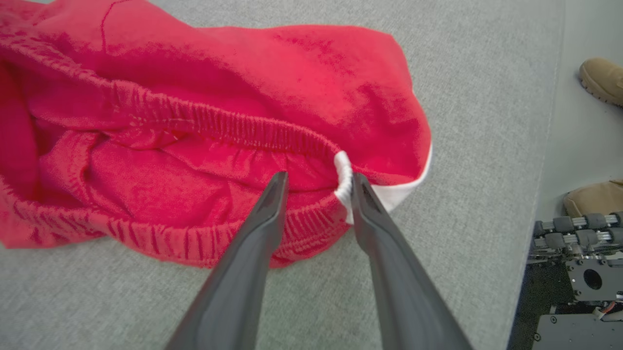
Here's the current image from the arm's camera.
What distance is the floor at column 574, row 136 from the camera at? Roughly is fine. About 17 cm
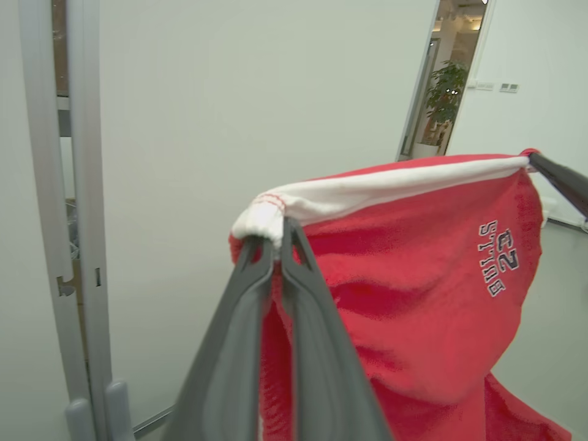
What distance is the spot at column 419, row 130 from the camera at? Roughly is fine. About 449 cm
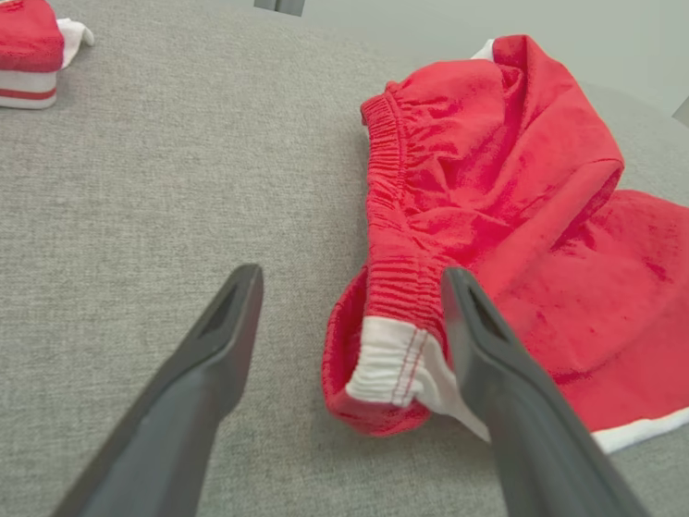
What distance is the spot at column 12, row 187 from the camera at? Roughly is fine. About 17 cm
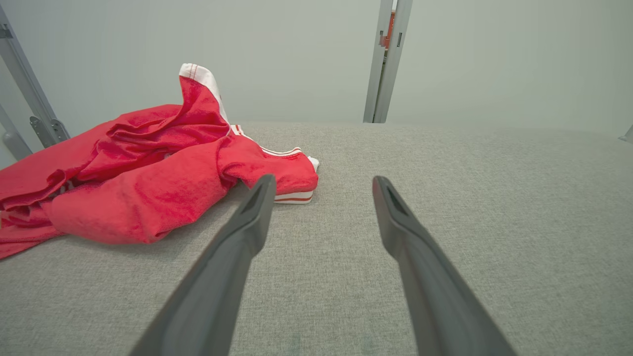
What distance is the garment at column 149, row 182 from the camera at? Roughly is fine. About 22 cm
